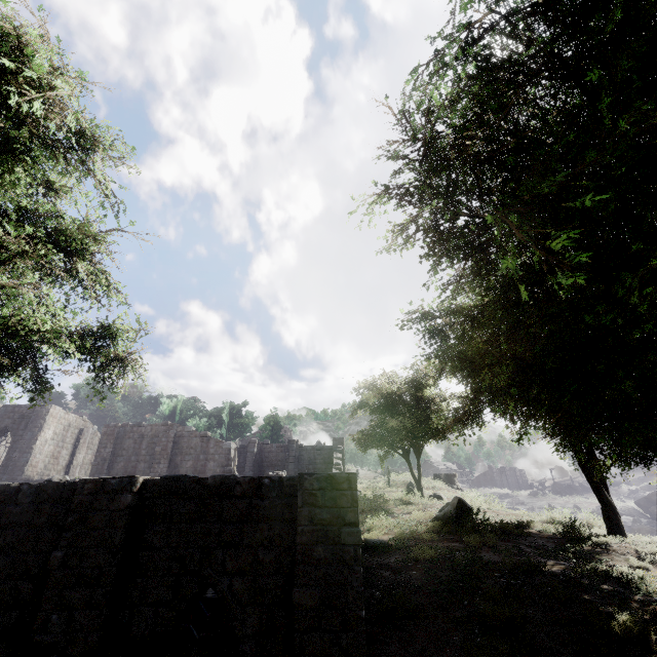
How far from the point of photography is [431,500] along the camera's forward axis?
18953 millimetres

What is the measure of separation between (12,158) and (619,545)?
18587mm

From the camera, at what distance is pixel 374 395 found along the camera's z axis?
22797mm

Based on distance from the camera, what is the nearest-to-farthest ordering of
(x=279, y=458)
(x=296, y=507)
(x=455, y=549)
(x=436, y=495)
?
(x=296, y=507)
(x=455, y=549)
(x=436, y=495)
(x=279, y=458)

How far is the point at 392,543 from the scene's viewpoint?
1156 cm

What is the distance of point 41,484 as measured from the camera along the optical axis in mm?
7762

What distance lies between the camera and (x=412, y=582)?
8727mm

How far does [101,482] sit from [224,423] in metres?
66.8

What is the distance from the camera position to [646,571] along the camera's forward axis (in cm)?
891

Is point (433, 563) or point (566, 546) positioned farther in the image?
point (566, 546)

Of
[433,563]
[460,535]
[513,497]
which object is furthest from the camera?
[513,497]

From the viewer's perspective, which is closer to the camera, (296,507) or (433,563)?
(296,507)

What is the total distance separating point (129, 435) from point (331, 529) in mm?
27647

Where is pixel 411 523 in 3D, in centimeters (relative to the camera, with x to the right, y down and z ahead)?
(346, 816, 1377)

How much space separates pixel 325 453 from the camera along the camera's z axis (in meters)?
35.5

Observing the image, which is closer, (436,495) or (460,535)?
(460,535)

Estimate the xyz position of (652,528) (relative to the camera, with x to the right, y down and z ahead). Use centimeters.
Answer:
(3417, 2106, 3466)

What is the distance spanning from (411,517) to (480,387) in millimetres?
10742

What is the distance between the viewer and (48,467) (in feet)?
93.9

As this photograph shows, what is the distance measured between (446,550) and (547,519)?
947 cm

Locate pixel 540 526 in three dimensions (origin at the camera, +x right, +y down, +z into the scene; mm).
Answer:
(8727, 8135, 13523)

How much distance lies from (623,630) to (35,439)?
1433 inches

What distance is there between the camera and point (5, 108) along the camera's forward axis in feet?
16.0
